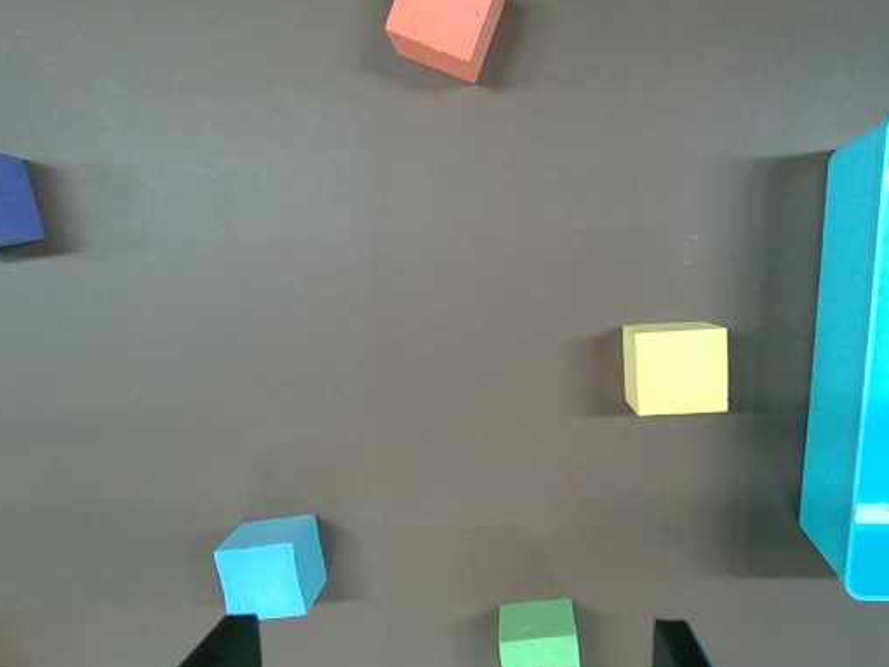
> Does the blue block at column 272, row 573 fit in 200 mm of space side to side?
yes
